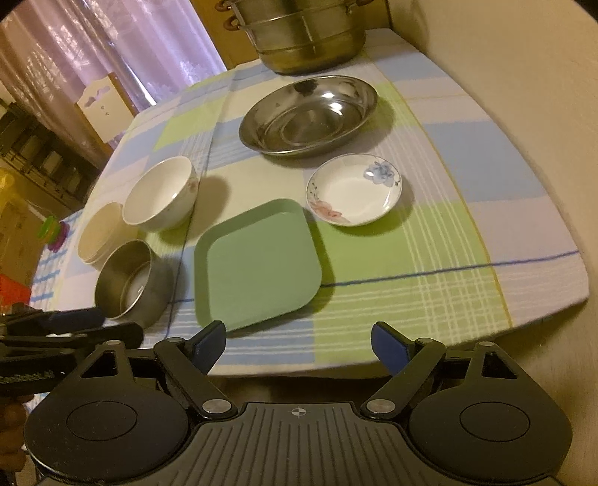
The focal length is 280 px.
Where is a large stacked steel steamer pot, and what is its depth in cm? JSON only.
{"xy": [302, 37], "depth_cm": 42.7}
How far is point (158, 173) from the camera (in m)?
0.384
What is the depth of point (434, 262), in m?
0.241
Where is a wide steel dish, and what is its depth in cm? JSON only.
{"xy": [309, 113], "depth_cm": 41.4}
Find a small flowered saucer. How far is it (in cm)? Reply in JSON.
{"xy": [354, 190], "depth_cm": 30.9}
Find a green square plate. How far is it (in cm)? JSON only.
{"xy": [258, 263], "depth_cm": 30.0}
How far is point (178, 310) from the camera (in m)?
0.307
